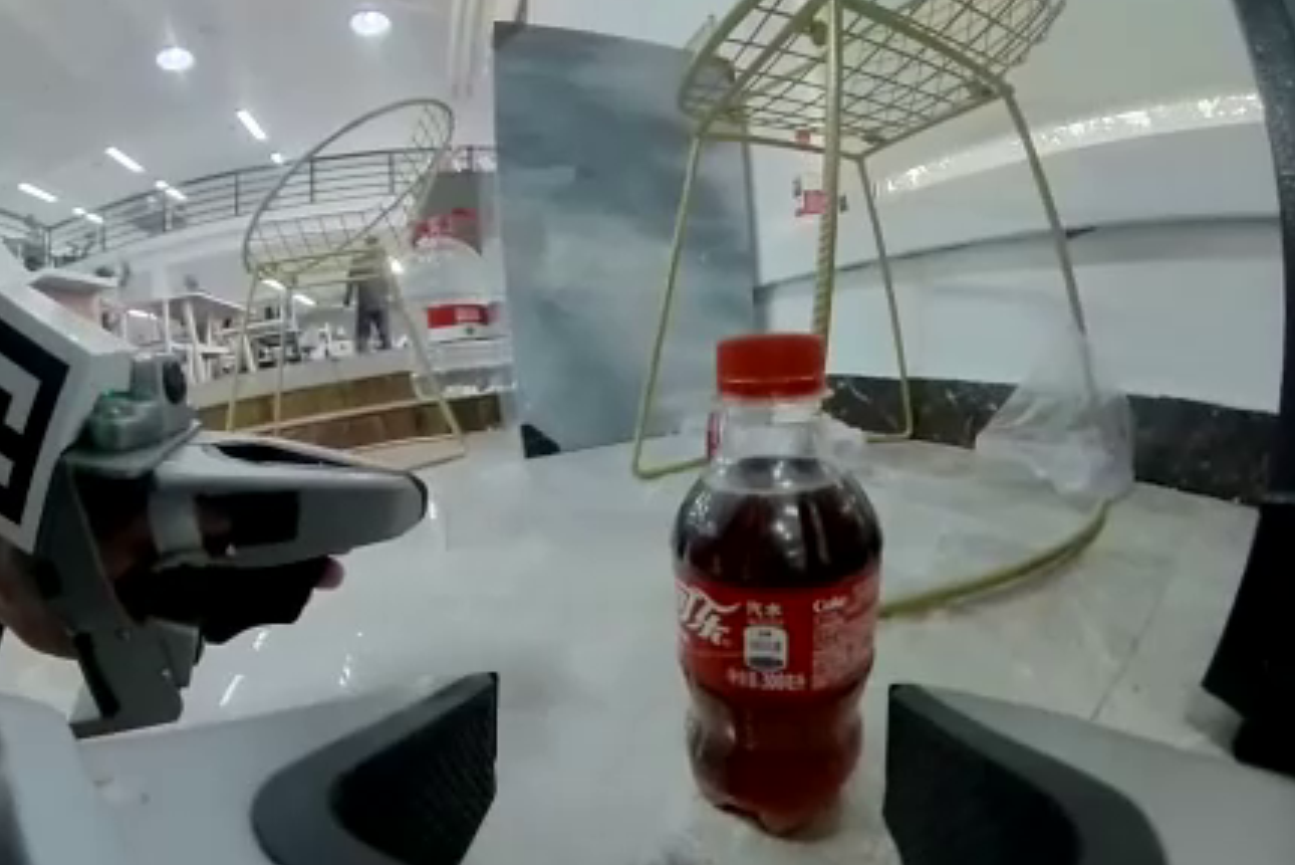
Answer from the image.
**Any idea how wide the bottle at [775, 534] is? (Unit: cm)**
5.2cm.

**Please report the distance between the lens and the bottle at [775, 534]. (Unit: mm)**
107mm.

